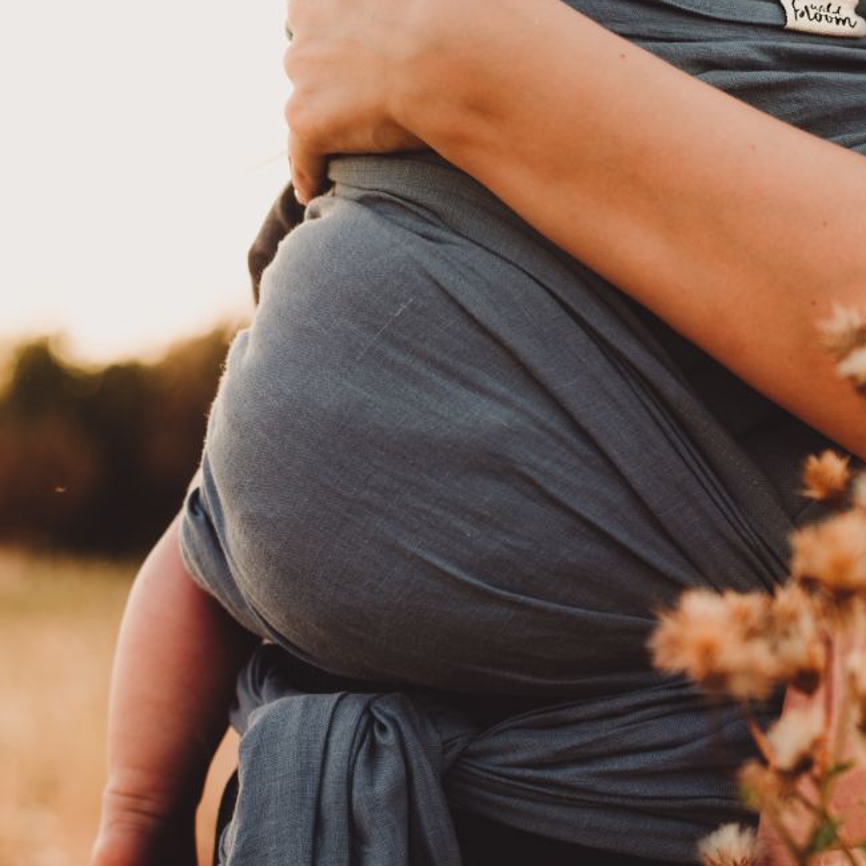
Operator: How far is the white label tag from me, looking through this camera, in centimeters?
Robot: 72.6 cm
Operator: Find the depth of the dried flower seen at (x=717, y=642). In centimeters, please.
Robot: 49.5 cm
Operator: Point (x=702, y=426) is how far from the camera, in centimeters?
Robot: 71.5 cm
